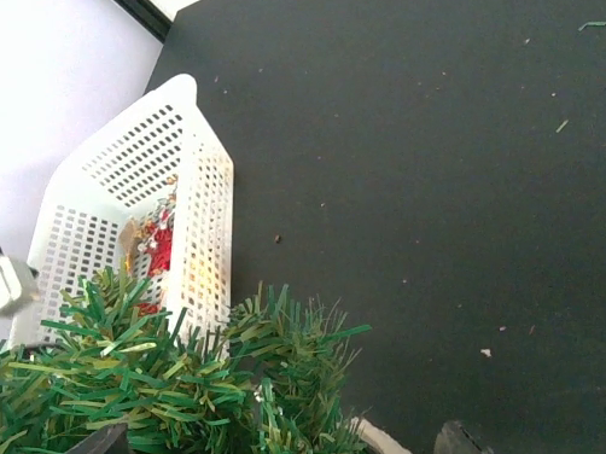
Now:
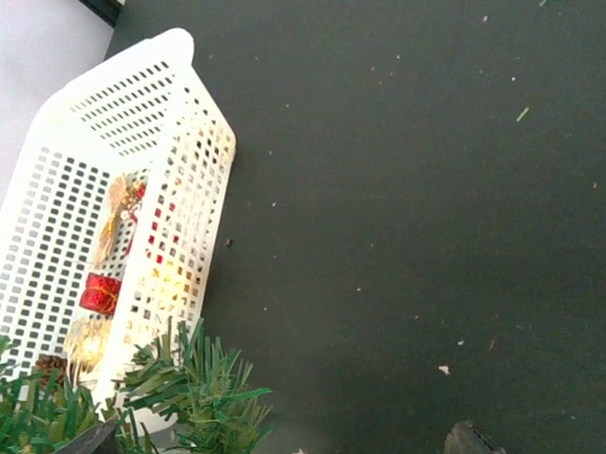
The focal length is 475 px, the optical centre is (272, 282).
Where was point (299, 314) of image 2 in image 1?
[348, 304]
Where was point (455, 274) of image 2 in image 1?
[497, 268]
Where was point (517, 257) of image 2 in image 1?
[555, 252]
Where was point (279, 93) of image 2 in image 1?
[329, 104]
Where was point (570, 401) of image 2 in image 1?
[605, 379]
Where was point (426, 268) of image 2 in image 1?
[470, 262]
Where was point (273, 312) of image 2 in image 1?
[322, 302]
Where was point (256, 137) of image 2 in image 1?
[306, 143]
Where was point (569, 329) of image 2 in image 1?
[604, 315]
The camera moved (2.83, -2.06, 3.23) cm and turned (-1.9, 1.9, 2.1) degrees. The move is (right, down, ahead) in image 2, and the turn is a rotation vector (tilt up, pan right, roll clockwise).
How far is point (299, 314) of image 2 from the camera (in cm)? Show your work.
Match in image 1: (348, 304)
Lens distortion: small
Without the rotation = (348, 304) rotated by (1.9, -1.9, -2.1) degrees = (332, 286)
Parallax in x = 332 - 299 = 33 px
Pixels from centre = 332 - 272 = 60 px
Depth = (focal length × move right - pixels from centre × move ahead) / parallax = (475 × 2.83 - 60 × 3.23) / 33 = (1344.25 - 193.8) / 33 = 1150.45 / 33 = 34.9 cm
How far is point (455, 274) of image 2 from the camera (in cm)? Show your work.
Match in image 1: (497, 268)
Lens distortion: small
Without the rotation = (497, 268) rotated by (1.9, -1.9, -2.1) degrees = (477, 245)
Parallax in y = 245 - 274 = -29 px
Pixels from centre = 245 - 282 = -37 px
Depth = (focal length × move down - pixels from centre × move ahead) / parallax = (475 × (-2.06) - (-37) × 3.23) / (-29) = (-978.5 - (-119.51)) / (-29) = -858.99 / (-29) = 29.6 cm
